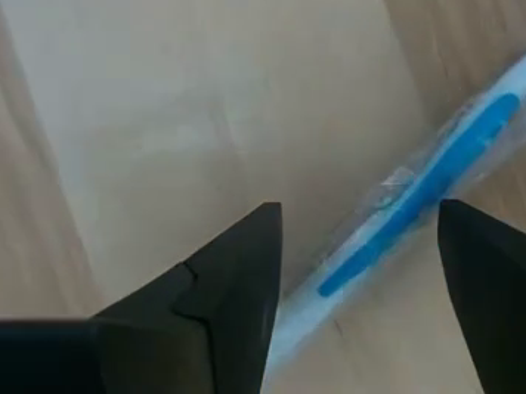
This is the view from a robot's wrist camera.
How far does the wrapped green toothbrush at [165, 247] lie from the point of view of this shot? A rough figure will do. not found
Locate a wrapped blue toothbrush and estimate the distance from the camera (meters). [480, 154], 0.11 m
